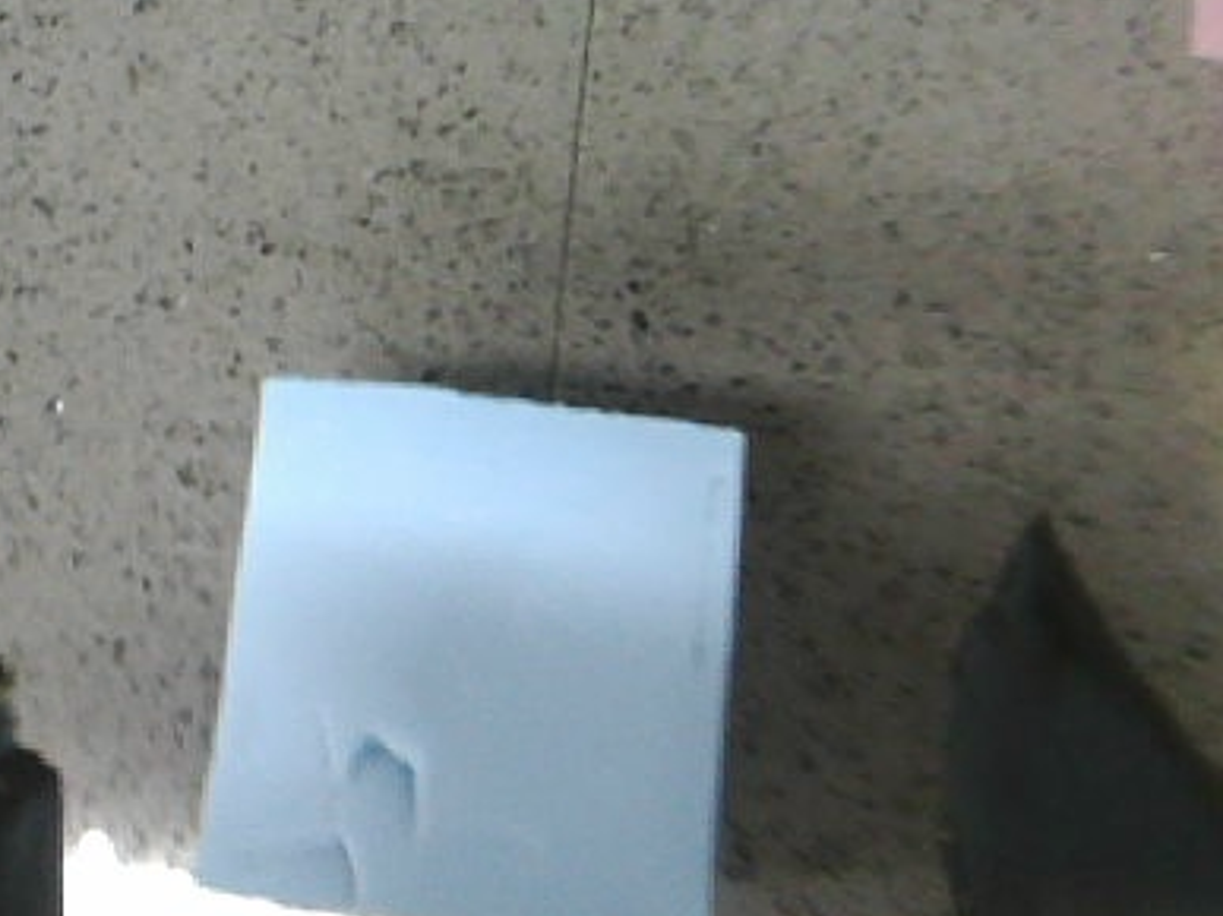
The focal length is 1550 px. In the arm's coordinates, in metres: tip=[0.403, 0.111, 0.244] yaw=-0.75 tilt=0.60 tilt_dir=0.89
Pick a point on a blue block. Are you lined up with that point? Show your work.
Blue block: pixel (472, 731)
Where the gripper would land if it went straight down: (525, 744)
Offset right in the image ≈ -0.006 m
Offset up in the image ≈ 0.001 m
Image right, in the arm's axes = (cos(yaw), sin(yaw)) = (cos(-0.75), sin(-0.75)) = (0.732, -0.682)
Image up, in the arm's axes = (-sin(yaw), cos(yaw)) = (0.682, 0.732)
Move = offset right · image right + offset up · image up = -0.006 · (0.732, -0.682) + 0.001 · (0.682, 0.732) = (-0.004, 0.005) m
New position = tip + move = (0.403, 0.111) + (-0.004, 0.005) = (0.399, 0.116) m
Distance to move = √((-0.004)² + 0.005²) = 0.006 m
Lined up (within 0.02 m)? 0.006 < 0.02, so yes
